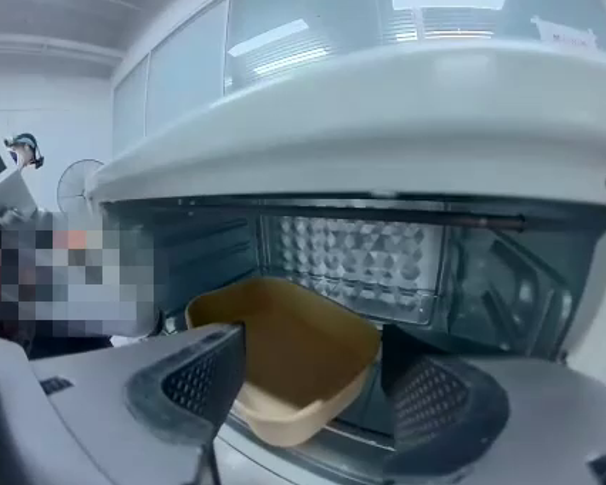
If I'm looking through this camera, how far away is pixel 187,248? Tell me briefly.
From the viewpoint of this photo, pixel 187,248 is 10.6 in away.
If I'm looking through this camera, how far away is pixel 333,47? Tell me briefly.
From the viewpoint of this photo, pixel 333,47 is 28.6 in away.
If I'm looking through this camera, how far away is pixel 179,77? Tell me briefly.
From the viewpoint of this photo, pixel 179,77 is 47.1 in away.
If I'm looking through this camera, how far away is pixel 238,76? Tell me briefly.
From the viewpoint of this photo, pixel 238,76 is 38.7 in away.
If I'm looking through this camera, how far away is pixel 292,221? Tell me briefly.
From the viewpoint of this photo, pixel 292,221 is 13.8 in away.
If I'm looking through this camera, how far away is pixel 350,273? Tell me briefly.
From the viewpoint of this photo, pixel 350,273 is 12.7 in away.
